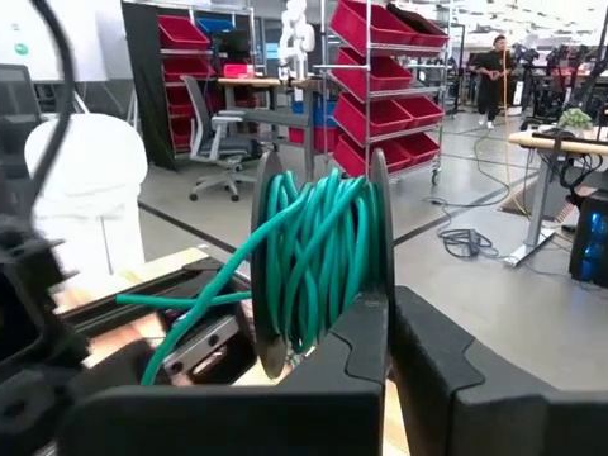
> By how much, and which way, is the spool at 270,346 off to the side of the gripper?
Left 0.032 m
